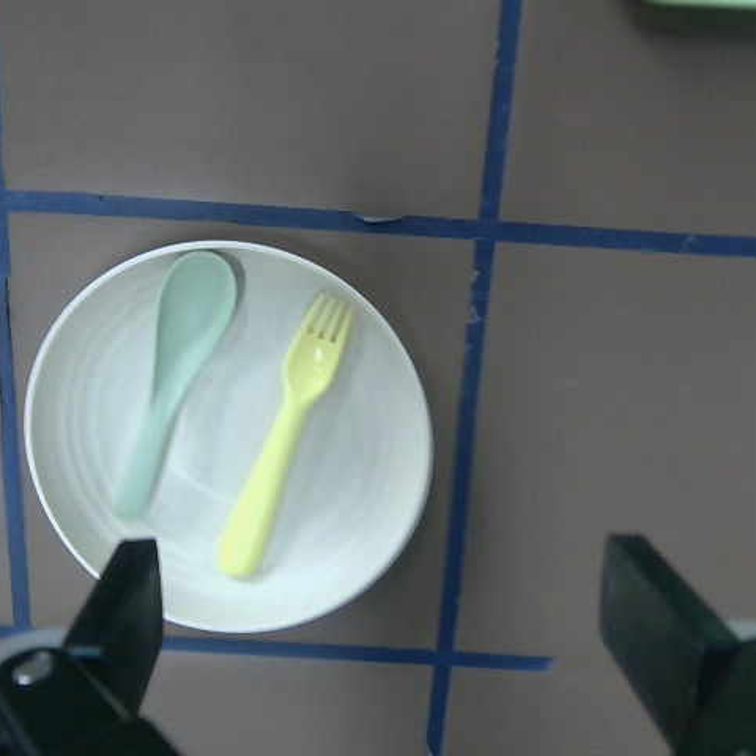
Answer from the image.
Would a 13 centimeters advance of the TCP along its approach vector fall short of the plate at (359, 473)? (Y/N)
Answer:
Y
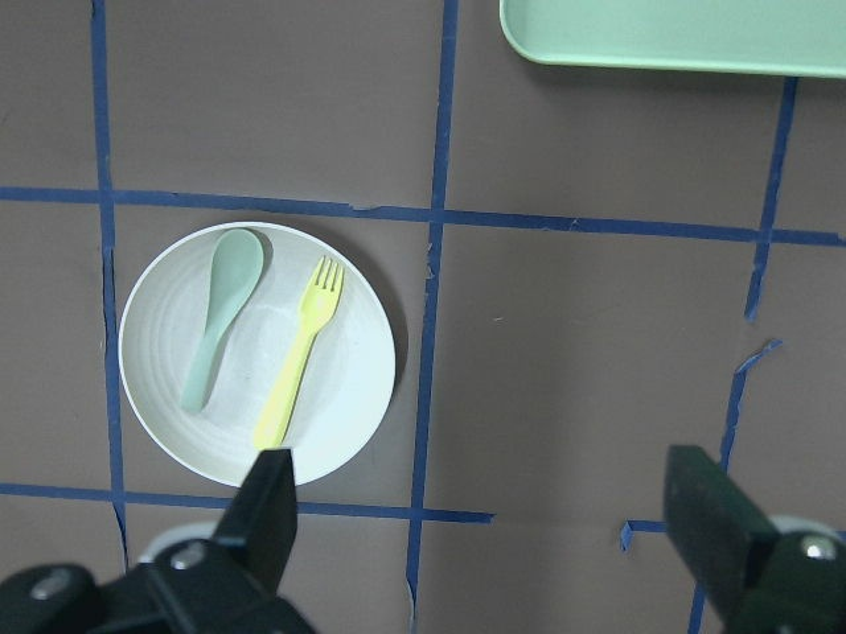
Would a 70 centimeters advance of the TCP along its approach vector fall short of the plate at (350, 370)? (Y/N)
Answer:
N
